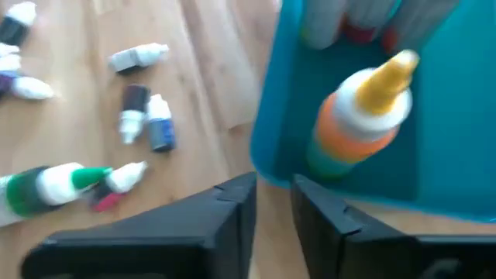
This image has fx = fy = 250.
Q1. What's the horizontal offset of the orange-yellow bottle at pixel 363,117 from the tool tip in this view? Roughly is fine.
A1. Roughly 3 centimetres to the right.

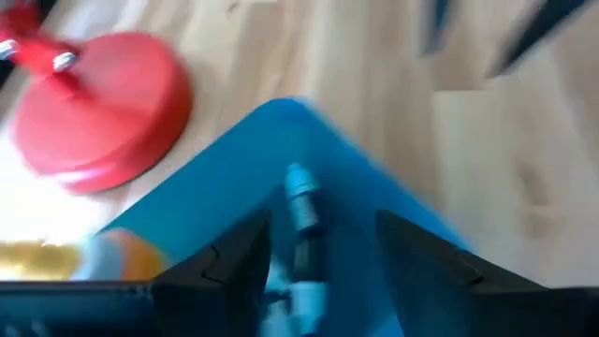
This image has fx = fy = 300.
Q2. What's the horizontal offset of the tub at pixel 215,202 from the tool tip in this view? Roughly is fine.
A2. Roughly 6 centimetres to the left.

